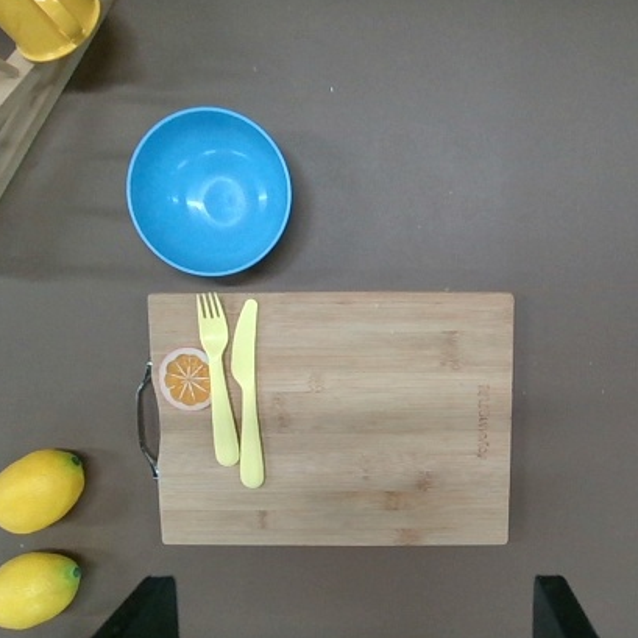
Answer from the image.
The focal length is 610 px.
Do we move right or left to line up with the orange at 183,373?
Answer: left
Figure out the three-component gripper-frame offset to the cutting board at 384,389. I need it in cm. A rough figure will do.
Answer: right by 0 centimetres / up by 0 centimetres / forward by 39 centimetres
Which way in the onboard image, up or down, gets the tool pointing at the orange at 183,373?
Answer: up
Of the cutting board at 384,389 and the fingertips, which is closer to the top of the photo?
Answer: the cutting board at 384,389
